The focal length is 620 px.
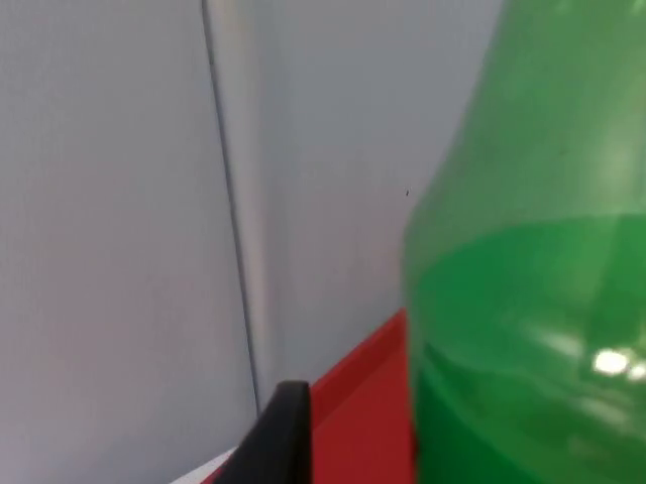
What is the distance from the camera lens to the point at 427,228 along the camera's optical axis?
1.251ft

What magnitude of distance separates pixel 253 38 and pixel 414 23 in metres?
0.10

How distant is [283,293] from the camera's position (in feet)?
1.02

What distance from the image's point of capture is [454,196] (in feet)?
1.26

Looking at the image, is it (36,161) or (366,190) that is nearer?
(36,161)

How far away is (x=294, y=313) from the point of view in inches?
12.66

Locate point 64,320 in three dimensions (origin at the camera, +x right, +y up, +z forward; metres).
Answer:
(-0.102, -0.026, 0.242)

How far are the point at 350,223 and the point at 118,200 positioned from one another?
0.422ft

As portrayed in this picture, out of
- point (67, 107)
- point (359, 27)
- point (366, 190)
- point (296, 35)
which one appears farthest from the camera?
point (366, 190)

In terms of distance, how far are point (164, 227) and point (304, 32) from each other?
0.332 feet

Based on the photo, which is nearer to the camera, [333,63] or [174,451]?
[333,63]

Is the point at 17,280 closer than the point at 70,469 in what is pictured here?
Yes

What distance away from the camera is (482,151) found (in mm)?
384

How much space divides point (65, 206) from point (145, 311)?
60 millimetres

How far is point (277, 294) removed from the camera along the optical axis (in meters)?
0.31

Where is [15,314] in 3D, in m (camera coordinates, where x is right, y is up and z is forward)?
(-0.114, -0.022, 0.229)

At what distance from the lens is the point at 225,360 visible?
0.30 m

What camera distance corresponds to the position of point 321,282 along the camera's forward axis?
32.8cm

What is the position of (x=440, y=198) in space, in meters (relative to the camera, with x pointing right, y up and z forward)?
(0.070, 0.034, 0.383)

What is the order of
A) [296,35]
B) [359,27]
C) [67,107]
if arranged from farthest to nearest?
[359,27] → [296,35] → [67,107]

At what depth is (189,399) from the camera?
0.30 meters

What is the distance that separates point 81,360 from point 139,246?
0.05 metres

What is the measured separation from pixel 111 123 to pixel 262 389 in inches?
6.34
